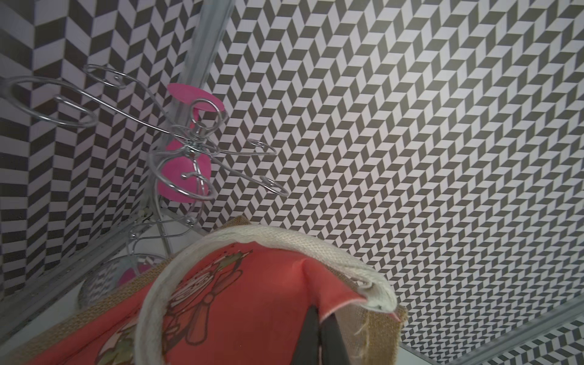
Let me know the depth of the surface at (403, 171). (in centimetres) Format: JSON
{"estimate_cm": 46.5}
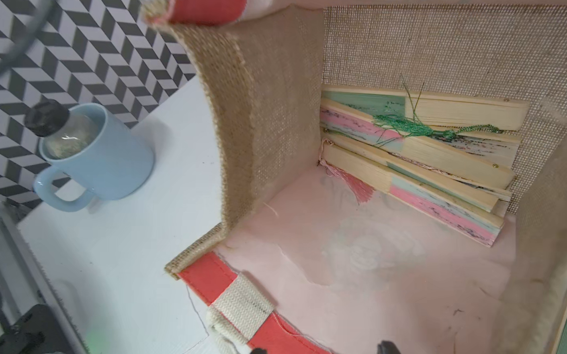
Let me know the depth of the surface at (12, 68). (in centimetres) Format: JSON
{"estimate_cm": 44.8}
